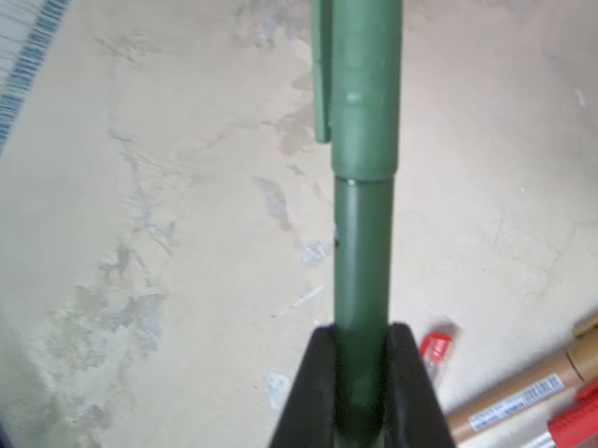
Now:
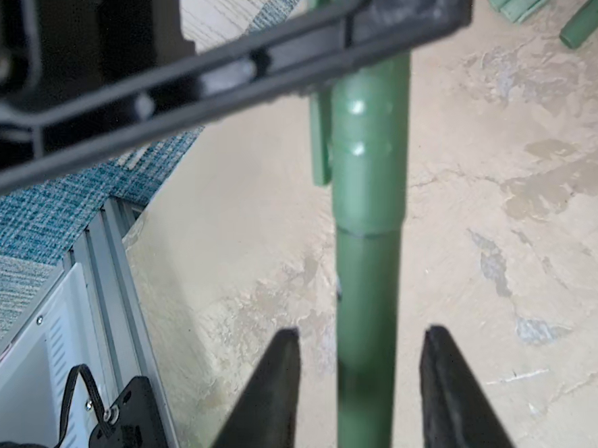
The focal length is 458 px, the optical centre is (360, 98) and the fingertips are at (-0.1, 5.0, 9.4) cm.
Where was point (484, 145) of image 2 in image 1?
[258, 91]
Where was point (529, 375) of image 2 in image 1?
[312, 294]
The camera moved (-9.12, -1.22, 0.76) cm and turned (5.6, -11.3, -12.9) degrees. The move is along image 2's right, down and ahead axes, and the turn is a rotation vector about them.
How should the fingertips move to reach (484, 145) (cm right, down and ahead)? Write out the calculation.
Match in image 1: (258, 91)
Lens distortion: small
With the camera's turn undone = (258, 91) rotated by (-5.6, 11.3, 12.9) degrees = (348, 123)
Parallax in x = 348 − 484 = -136 px
Pixels from centre = 348 − 360 = -12 px
Depth = (focal length × move right − pixels from centre × move ahead) ÷ parallax = (458 × (-9.12) − (-12) × 0.76) ÷ (-136) = (-4176.96 − (-9.12)) ÷ (-136) = -4167.84 ÷ (-136) = 30.6 cm
Right of the camera ≈ 8.3 cm
Down from the camera ≈ 3.0 cm
Offset = (right, down, depth) − fingertips = (8.3, 3.0, 30.6) − (-0.1, 5.0, 9.4) = (8.4, -2.0, 21.2) cm
If I closed now, would that point be between the fingertips? no
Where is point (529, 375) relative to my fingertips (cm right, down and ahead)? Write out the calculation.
Match in image 1: (312, 294)
Lens distortion: small
With the camera's turn undone = (312, 294) rotated by (-5.6, 11.3, 12.9) degrees = (352, 340)
Parallax in x = 352 − 529 = -177 px
Pixels from centre = 352 − 360 = -8 px
Depth = (focal length × move right − pixels from centre × move ahead) ÷ parallax = (458 × (-9.12) − (-8) × 0.76) ÷ (-177) = (-4176.96 − (-6.08)) ÷ (-177) = -4170.88 ÷ (-177) = 23.6 cm
Right of the camera ≈ 8.7 cm
Down from the camera ≈ 13.4 cm
Offset = (right, down, depth) − fingertips = (8.7, 13.4, 23.6) − (-0.1, 5.0, 9.4) = (8.8, 8.4, 14.2) cm
If I closed now, would that point be between the fingertips? no
